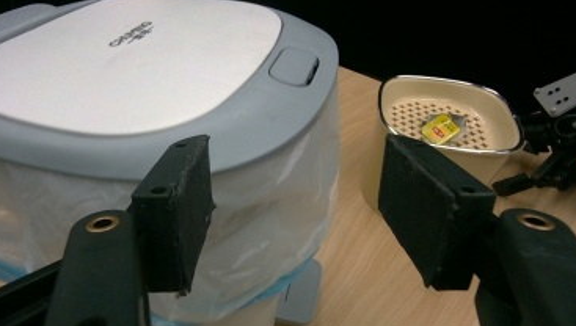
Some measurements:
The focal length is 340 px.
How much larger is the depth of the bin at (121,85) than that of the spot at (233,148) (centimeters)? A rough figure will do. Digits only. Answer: 2
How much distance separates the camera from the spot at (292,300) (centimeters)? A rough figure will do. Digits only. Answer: 31
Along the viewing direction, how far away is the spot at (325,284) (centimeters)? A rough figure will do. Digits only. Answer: 36
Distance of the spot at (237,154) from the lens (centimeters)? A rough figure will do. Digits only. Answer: 13
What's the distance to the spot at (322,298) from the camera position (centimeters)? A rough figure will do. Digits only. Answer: 34
